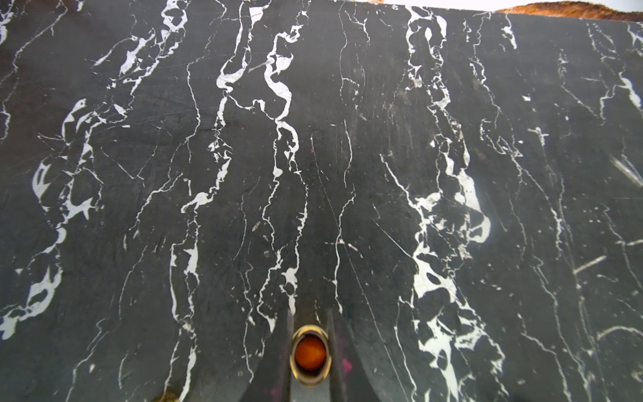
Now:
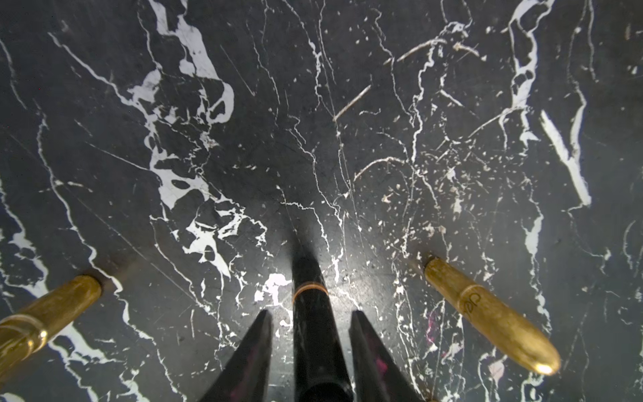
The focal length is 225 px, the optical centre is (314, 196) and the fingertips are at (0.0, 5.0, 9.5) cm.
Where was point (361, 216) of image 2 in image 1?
[610, 386]
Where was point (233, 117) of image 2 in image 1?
[487, 241]
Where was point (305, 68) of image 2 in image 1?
[548, 226]
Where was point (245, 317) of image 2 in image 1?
out of view
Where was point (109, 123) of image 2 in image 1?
[394, 214]
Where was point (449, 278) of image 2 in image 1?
out of view
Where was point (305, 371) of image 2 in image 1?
out of view
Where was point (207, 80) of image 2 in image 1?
[472, 210]
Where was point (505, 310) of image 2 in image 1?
out of view
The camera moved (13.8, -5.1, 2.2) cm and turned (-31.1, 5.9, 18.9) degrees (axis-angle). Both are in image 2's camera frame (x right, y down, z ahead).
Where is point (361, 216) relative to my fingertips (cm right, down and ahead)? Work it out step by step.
In image 1: (610, 386)
Lens distortion: small
With the camera's turn undone = (610, 386) rotated by (31.1, -5.9, -18.9) degrees = (537, 153)
Parallax in x = 537 - 361 = 176 px
Pixels from centre = 537 - 314 = 223 px
Depth = (focal length × move right - pixels from centre × move ahead) / parallax = (225 × 13.8 - 223 × 2.2) / 176 = (3105 - 490.6) / 176 = 2614.4 / 176 = 14.9 cm
Right of the camera = (x - centre x) × depth / focal length = (361 - 314) × 14.9 / 225 = 3.1 cm
Down from the camera = (y - centre y) × depth / focal length = (216 - 196) × 14.9 / 225 = 1.3 cm
From the fingertips = (right, down, depth) - fingertips = (3.1, 1.3, 14.9) - (0.0, 5.0, 9.5) = (3.1, -3.7, 5.4) cm
Is that point where the fingertips would close? no
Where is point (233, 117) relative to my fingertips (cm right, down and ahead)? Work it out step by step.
In image 1: (487, 241)
Lens distortion: small
With the camera's turn undone = (487, 241) rotated by (31.1, -5.9, -18.9) degrees = (454, 59)
Parallax in x = 454 - 233 = 221 px
Pixels from centre = 454 - 314 = 140 px
Depth = (focal length × move right - pixels from centre × move ahead) / parallax = (225 × 13.8 - 140 × 2.2) / 221 = (3105 - 308) / 221 = 2797 / 221 = 12.7 cm
Right of the camera ≈ -4.5 cm
Down from the camera ≈ -4.1 cm
From the fingertips = (right, down, depth) - fingertips = (-4.5, -4.1, 12.7) - (0.0, 5.0, 9.5) = (-4.5, -9.1, 3.2) cm
Is that point where the fingertips would close? no
